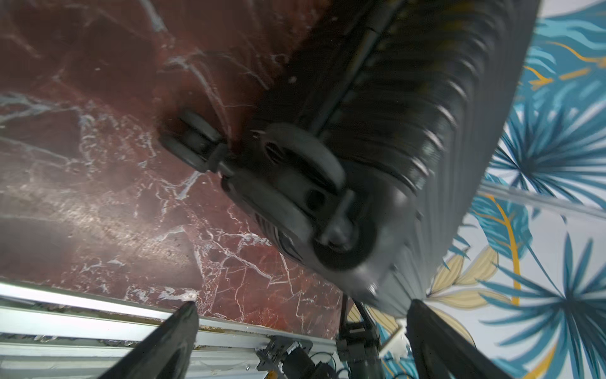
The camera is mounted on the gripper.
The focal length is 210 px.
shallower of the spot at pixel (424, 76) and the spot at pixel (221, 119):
the spot at pixel (424, 76)
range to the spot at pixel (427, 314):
8 cm
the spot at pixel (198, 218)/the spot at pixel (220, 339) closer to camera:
the spot at pixel (198, 218)
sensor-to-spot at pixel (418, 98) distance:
15 cm
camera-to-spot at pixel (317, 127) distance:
17 cm
